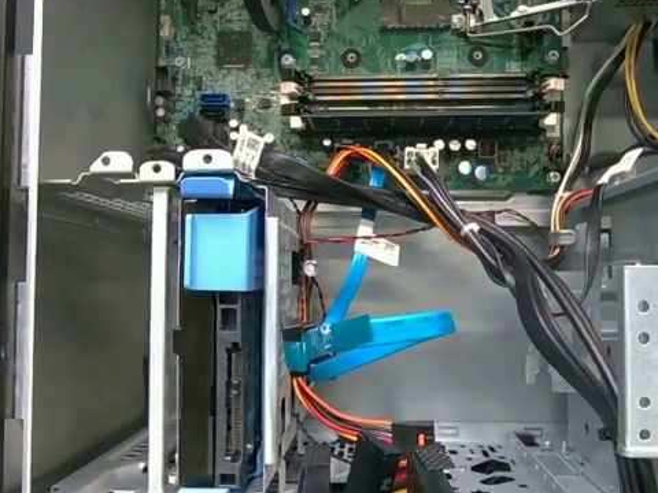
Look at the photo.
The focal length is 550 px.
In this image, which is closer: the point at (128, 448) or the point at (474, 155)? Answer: The point at (128, 448)
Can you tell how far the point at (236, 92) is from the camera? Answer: Roughly 0.334 meters
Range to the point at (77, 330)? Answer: Roughly 0.248 meters
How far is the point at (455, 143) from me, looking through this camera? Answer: Roughly 0.311 meters
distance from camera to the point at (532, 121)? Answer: Roughly 0.298 meters
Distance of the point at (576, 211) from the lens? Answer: Roughly 0.287 meters
